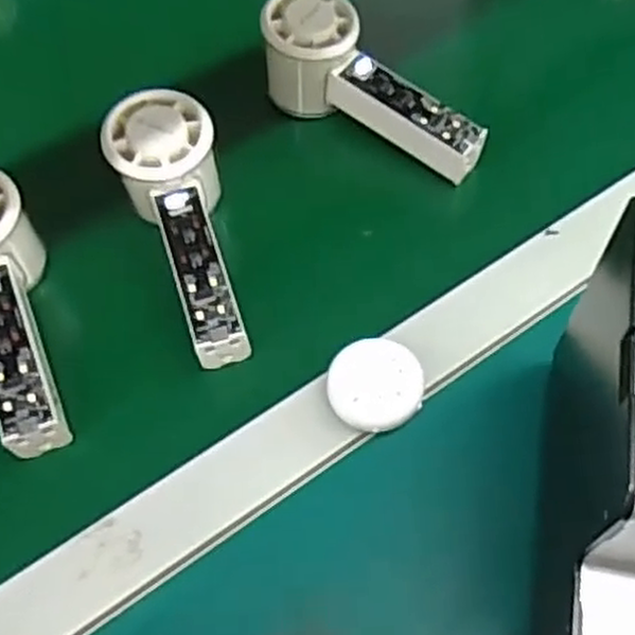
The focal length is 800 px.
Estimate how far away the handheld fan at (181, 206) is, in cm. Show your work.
Endpoints: (132, 94), (251, 356)
Real size ≈ 15.5 cm
Size in the image = √((251 − 132)² + (356 − 94)²) = 288 px
Depth = focal length × real size / size in the image = 800 × 15.5 / 288 = 43.1 cm
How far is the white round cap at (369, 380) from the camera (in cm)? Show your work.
Endpoints: (325, 386), (425, 386)
Real size ≈ 5.1 cm
Size in the image = 425 − 325 = 100 px
Depth = focal length × real size / size in the image = 800 × 5.1 / 100 = 40.8 cm
